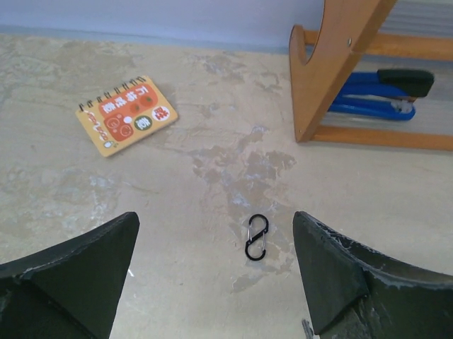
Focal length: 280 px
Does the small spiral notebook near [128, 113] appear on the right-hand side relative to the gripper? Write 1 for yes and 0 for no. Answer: 0
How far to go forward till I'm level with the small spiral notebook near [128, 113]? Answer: 20.9 centimeters.
